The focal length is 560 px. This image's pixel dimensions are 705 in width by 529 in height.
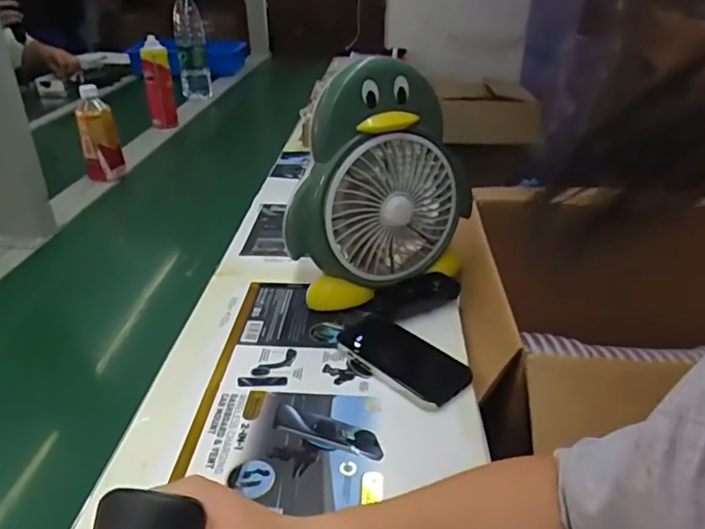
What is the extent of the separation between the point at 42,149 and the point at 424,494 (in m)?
2.351

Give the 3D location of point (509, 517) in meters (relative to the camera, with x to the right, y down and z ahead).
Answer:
(0.107, 0.172, 0.381)

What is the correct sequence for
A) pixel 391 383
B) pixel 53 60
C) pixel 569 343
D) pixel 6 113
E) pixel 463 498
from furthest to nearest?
pixel 53 60 > pixel 569 343 > pixel 6 113 > pixel 391 383 > pixel 463 498

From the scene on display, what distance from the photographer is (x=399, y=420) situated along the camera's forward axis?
549 mm

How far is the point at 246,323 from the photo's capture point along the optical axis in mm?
701

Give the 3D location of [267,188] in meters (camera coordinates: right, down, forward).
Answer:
(-0.162, -0.146, 1.076)

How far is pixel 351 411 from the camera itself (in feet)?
1.856

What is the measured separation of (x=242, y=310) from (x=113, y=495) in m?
0.424

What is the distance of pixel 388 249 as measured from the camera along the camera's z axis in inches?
31.72

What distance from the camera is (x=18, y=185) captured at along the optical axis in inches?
34.79

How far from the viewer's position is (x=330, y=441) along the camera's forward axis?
52.9 cm

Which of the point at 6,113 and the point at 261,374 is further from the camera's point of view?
the point at 6,113

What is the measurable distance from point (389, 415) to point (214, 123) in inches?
67.55

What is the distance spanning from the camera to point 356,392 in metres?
0.593

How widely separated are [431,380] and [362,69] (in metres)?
0.350

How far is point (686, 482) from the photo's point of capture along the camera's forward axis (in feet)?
0.966

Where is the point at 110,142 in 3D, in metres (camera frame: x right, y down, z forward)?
(-0.493, -0.247, 1.145)

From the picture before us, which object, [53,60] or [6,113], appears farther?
[53,60]

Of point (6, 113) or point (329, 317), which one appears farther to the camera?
point (6, 113)

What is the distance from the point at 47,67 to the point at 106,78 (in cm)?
20.1

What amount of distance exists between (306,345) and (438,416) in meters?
0.184

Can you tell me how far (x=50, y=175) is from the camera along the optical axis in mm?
2343

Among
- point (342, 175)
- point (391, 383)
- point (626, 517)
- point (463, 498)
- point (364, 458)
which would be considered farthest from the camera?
point (342, 175)
